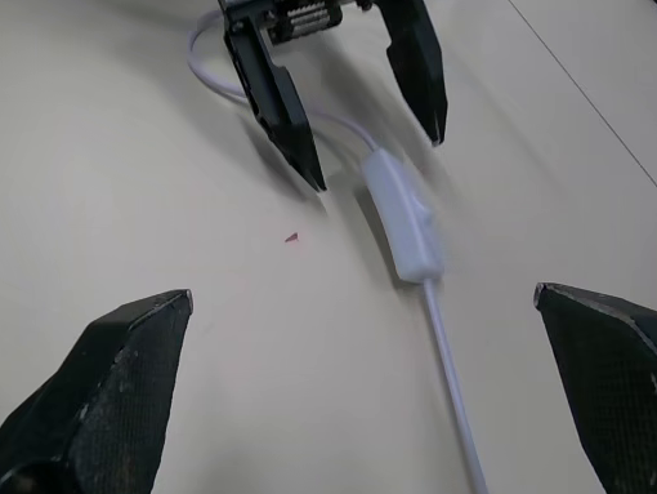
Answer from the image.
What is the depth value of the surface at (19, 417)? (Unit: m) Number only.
0.060
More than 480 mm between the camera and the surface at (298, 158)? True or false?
false
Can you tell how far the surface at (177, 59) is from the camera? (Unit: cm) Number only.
25.2
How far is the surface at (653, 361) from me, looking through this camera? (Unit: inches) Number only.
2.7
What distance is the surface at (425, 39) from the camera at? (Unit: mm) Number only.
233
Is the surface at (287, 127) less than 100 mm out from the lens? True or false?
false
